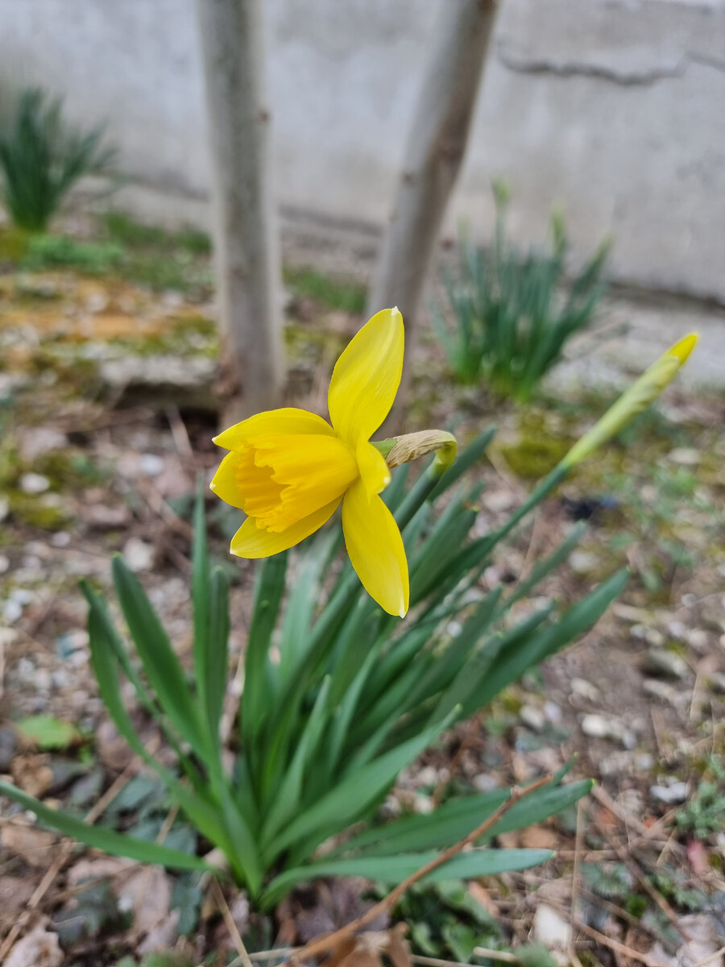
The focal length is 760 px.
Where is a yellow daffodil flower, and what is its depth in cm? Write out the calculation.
Location: (324, 465)
Opposite edges: (295, 543), (376, 314)
Size in the image = √((376 - 295)² + (543 - 314)²) = 243 px
True size ≈ 6.4 cm
Depth = focal length · true size / size in the image = 760 · 6.4 / 243 = 20.0 cm
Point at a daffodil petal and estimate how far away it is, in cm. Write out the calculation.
Location: (367, 377)
Opposite edges: (345, 440), (391, 309)
Size in the image = √((391 - 345)² + (440 - 309)²) = 139 px
True size ≈ 3.6 cm
Depth = focal length · true size / size in the image = 760 · 3.6 / 139 = 19.7 cm
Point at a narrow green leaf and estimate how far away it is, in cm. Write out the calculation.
Location: (409, 866)
Opposite edges: (270, 884), (551, 855)
Size in the image = √((551 - 270)² + (884 - 855)²) = 282 px
True size ≈ 9.3 cm
Depth = focal length · true size / size in the image = 760 · 9.3 / 282 = 25.1 cm
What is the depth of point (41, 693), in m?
0.369
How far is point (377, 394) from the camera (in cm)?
19.4
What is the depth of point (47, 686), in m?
0.373
